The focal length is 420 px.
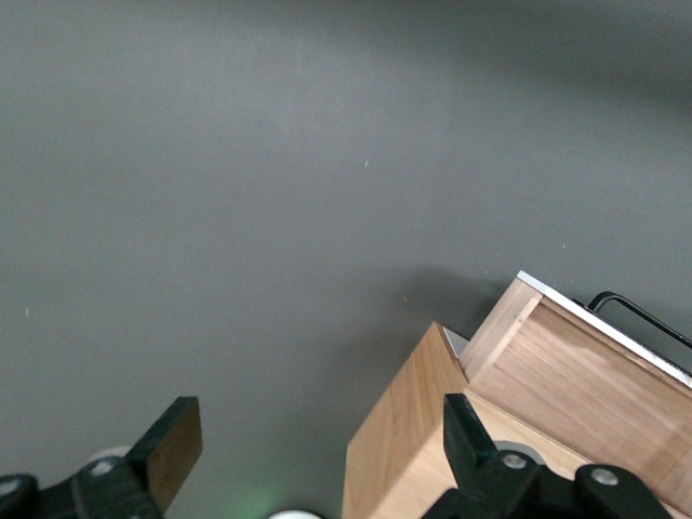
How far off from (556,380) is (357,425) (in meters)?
0.318

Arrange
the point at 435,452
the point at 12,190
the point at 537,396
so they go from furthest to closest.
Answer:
the point at 12,190 → the point at 537,396 → the point at 435,452

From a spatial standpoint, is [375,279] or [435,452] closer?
[435,452]

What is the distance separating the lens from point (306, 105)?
22.43 inches

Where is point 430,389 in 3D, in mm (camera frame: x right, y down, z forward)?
(99, 152, 508)

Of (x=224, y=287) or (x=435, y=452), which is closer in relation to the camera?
(x=435, y=452)

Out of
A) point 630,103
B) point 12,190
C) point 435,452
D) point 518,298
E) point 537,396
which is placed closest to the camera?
point 435,452

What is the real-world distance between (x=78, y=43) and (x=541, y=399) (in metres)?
0.766

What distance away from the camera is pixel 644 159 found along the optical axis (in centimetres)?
56.4

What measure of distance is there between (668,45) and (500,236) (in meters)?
0.313

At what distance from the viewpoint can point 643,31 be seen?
529mm

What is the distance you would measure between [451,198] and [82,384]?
66.0 cm

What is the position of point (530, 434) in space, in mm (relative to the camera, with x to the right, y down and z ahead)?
(187, 176, 430)

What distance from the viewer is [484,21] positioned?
0.535m

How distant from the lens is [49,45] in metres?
0.569

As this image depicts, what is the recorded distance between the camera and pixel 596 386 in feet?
1.653

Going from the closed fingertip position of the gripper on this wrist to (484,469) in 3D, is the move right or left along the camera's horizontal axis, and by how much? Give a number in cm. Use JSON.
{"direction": "right", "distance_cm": 4.5}

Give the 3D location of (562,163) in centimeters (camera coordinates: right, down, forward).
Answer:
(29.2, -13.8, 57.0)

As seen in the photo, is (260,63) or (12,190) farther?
(12,190)

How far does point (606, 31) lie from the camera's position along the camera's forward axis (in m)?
0.531

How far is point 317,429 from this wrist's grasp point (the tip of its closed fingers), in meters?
0.562

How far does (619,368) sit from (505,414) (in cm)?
17.8

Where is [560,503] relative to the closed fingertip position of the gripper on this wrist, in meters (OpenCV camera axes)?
(0.060, -0.006, -0.066)

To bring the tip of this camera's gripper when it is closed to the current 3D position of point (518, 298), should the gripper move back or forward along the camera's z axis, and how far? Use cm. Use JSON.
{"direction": "forward", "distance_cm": 30.8}

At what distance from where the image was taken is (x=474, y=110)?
561mm

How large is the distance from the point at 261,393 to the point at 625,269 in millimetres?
581

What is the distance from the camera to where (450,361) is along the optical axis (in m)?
0.502
